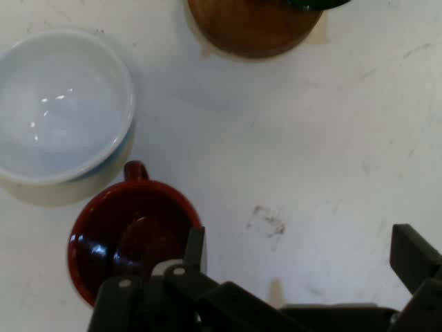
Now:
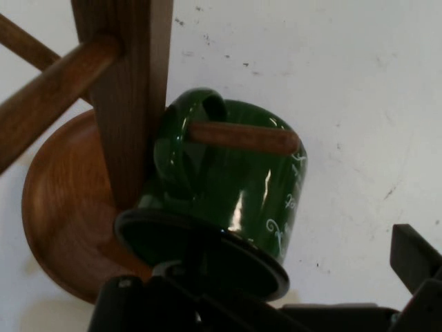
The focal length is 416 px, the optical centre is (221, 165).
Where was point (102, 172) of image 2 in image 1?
out of view
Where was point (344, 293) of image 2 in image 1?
[410, 17]
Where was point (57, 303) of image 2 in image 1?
[228, 66]
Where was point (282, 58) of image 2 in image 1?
out of view
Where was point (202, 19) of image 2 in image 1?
out of view
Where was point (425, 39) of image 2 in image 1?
out of view
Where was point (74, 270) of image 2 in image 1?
[233, 42]
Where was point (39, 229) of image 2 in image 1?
[204, 24]
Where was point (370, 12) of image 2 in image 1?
out of view
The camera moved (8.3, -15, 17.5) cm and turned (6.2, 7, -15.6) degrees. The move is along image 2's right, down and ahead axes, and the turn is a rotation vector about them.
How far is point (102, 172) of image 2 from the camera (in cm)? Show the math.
Same point in image 1: out of view, so can't triangulate
Depth by eye: about 30.4 cm
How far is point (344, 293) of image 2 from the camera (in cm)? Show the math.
Same point in image 1: (410, 17)
Lens distortion: small
Without the rotation = (410, 17) rotated by (-6.2, -7, 15.6) degrees = (372, 116)
Disparity in y = 116 - 293 = -177 px
Pixels from centre = 116 - 165 = -49 px
Depth = (focal length * move down - pixels from centre * move ahead) / disparity = (416 * (-15) - (-49) * 17.5) / (-177) = (-6240 - (-857.5)) / (-177) = -5382.5 / (-177) = 30.4 cm
